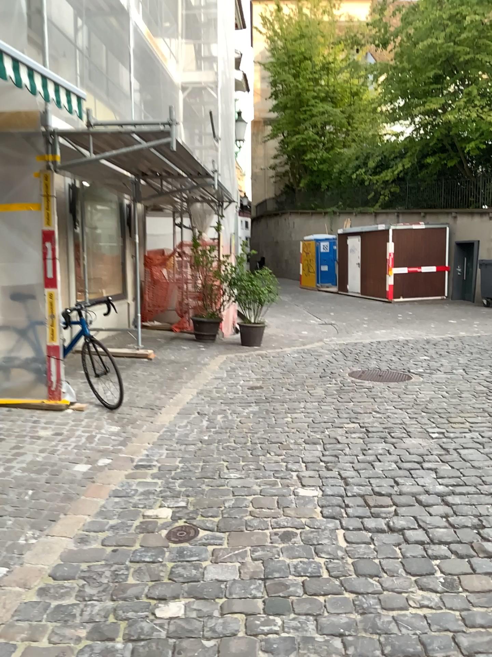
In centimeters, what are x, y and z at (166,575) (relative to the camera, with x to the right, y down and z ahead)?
(-36, 112, 246)

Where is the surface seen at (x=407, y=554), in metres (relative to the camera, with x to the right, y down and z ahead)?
(0.76, 1.08, 2.60)

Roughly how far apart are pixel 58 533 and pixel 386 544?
1665mm

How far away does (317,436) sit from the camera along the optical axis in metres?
4.27

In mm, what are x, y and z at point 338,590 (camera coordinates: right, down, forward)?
(391, 1127, 2340)

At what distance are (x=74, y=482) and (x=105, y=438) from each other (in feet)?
2.50

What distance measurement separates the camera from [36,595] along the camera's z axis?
233 centimetres

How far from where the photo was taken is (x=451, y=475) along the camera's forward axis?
348 centimetres

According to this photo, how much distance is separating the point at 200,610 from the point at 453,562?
3.89 ft

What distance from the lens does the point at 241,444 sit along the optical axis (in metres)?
4.11

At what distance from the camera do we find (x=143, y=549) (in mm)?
2680

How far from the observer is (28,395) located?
4.93m

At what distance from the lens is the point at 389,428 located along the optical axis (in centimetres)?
444

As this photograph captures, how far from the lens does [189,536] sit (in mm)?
2797

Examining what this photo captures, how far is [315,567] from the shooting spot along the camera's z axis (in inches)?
99.0
